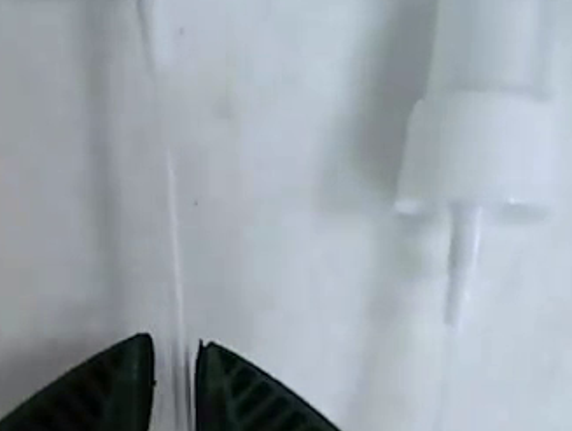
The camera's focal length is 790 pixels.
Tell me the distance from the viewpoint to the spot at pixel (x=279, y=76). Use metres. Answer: 0.159 m
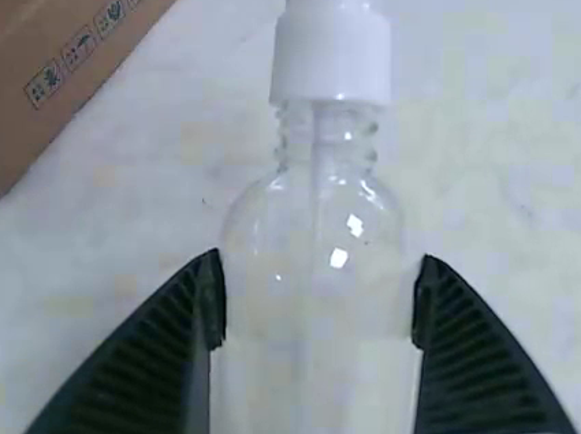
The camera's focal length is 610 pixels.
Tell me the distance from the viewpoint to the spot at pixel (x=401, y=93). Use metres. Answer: 0.254 m
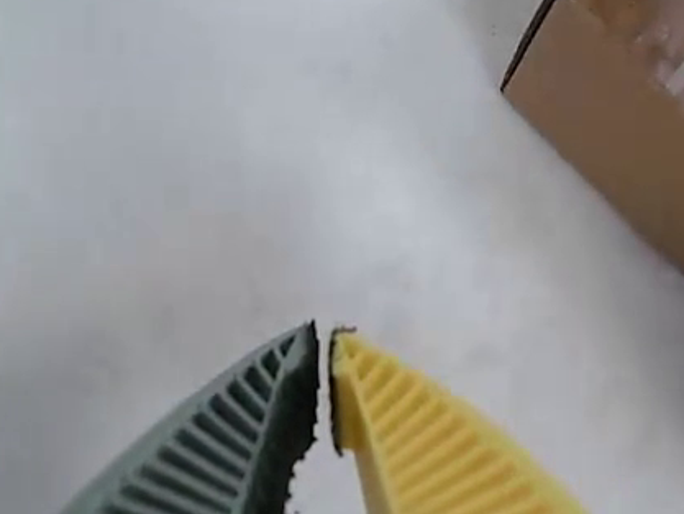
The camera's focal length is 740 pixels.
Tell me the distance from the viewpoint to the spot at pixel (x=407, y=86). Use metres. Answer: 0.201 m
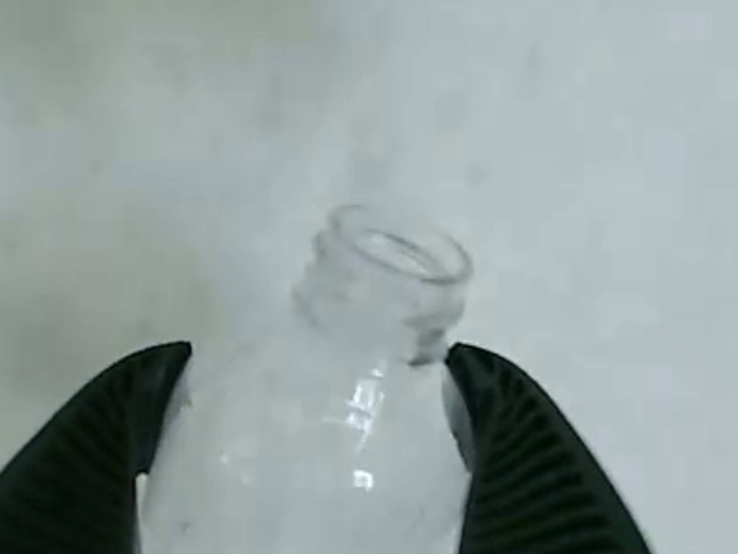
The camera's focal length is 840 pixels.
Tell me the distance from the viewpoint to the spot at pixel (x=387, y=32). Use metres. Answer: 0.161 m
